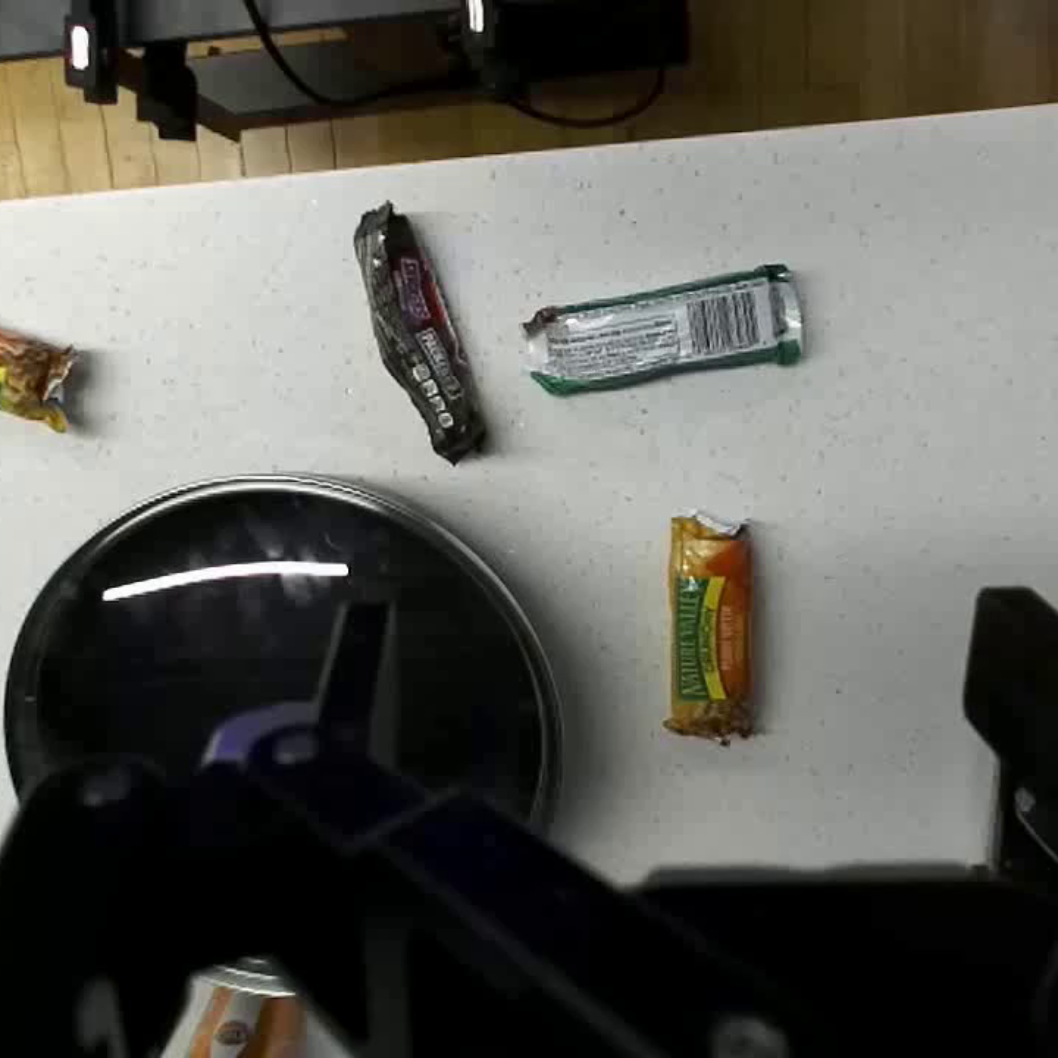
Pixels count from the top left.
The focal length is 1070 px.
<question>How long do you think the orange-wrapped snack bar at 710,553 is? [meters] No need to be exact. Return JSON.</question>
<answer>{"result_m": 0.11}</answer>
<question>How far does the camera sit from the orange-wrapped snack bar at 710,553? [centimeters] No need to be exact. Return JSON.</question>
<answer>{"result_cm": 53}</answer>
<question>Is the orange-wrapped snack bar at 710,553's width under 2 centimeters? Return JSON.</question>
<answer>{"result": false}</answer>
